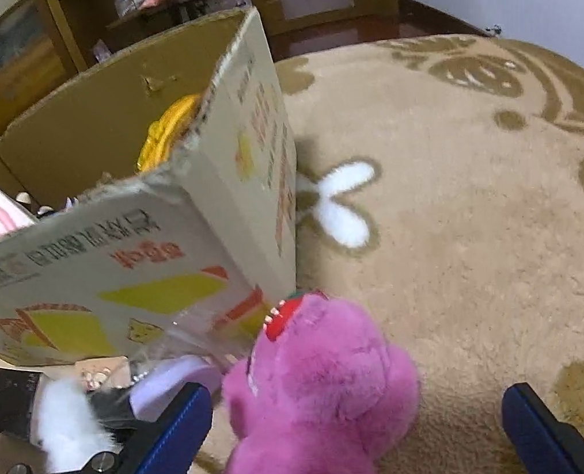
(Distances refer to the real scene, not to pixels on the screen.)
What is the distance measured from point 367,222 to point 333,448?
0.407ft

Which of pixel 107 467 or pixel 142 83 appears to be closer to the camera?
pixel 107 467

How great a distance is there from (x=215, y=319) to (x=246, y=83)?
9.4 cm

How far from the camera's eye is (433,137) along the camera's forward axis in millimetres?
221

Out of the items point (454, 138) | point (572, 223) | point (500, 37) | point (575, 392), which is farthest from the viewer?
point (500, 37)

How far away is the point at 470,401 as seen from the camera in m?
0.122

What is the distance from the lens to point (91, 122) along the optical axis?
0.216m

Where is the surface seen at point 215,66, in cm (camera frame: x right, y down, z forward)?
(-4.9, -10.3, 19.4)

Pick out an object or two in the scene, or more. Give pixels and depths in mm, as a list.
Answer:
- plush bear [313,444]: 94 mm

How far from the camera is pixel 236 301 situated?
126 millimetres

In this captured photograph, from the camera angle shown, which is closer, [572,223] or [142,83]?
[572,223]

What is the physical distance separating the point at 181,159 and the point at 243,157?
0.131 ft

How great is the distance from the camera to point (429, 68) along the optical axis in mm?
289

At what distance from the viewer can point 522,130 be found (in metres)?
0.204

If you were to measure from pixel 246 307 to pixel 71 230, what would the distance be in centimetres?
7.0

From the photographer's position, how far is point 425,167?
0.671ft

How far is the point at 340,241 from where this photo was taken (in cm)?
18.9

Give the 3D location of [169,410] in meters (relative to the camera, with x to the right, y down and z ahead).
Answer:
(-0.036, 0.046, 0.087)
